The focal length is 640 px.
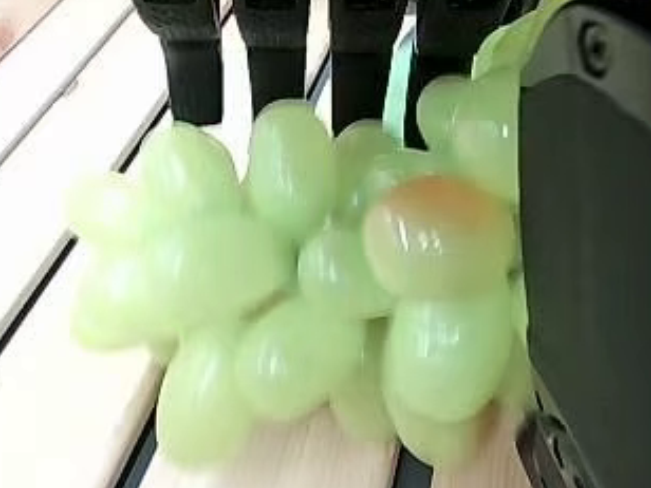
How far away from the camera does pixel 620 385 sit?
0.07 meters

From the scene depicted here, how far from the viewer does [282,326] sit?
12.6 centimetres

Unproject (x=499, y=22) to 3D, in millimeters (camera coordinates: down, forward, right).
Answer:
(-44, 123, 34)

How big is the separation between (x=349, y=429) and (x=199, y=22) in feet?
0.31

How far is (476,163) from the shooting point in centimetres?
11.3

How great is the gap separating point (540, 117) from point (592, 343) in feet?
0.09

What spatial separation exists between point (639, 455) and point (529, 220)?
3.0 centimetres

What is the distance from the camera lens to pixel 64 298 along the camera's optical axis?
0.687 feet

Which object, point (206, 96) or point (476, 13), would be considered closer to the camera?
point (476, 13)

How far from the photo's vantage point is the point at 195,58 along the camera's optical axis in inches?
4.98

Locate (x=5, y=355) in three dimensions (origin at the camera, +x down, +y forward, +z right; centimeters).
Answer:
(3.4, 20.2, -10.1)

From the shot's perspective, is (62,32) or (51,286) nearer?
(51,286)

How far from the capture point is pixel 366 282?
0.401 feet

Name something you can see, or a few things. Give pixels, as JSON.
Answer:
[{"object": "green grapes", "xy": [292, 294]}]

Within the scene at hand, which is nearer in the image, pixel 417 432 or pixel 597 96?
pixel 597 96

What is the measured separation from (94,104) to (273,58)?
0.575 feet

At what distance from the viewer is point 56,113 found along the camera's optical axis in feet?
0.93

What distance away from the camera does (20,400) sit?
7.45 inches
